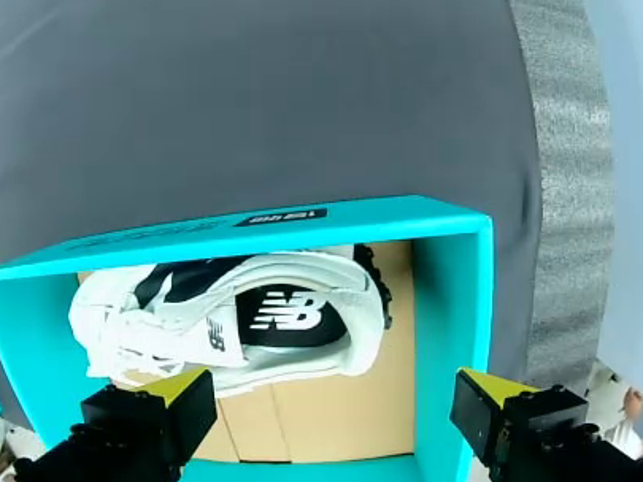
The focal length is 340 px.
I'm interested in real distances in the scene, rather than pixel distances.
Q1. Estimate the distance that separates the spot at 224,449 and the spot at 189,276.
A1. 25.2 cm

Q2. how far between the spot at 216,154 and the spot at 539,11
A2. 36.7 cm

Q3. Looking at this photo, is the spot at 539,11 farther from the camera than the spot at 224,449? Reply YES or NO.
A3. NO

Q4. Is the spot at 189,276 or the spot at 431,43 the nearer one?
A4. The spot at 189,276

